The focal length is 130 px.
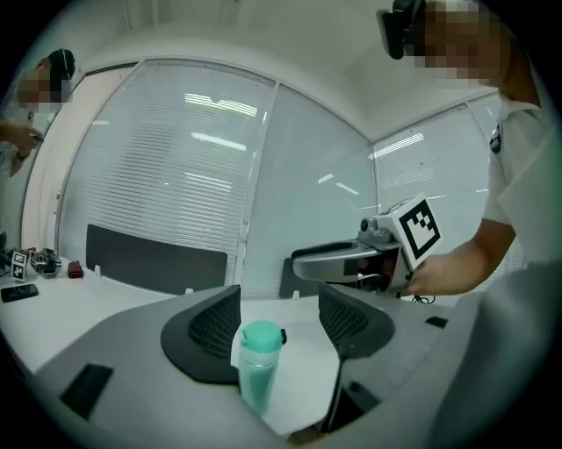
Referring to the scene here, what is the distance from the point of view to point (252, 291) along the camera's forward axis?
67.5 cm

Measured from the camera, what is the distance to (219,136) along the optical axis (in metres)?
0.65

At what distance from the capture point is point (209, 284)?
1.855ft

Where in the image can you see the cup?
(259, 364)

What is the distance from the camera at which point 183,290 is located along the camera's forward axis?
511 millimetres

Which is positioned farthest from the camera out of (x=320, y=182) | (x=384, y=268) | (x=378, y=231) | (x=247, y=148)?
(x=320, y=182)

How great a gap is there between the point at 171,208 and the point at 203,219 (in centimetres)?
17.1

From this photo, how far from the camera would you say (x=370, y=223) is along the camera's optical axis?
0.17 m

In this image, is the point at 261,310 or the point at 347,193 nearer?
the point at 261,310

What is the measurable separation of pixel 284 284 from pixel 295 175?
0.68 m

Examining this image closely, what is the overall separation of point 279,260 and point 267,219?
0.25 meters

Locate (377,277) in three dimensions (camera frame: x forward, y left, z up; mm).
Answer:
(129, -115, -66)

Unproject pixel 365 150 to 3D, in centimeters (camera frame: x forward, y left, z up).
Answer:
(124.3, -97.3, 80.8)

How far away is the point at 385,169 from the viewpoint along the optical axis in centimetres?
119.5

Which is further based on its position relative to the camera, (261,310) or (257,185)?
(257,185)

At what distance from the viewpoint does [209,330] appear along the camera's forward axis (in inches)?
1.98

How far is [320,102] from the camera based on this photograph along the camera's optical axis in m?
0.99

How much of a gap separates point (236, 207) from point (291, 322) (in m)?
0.62
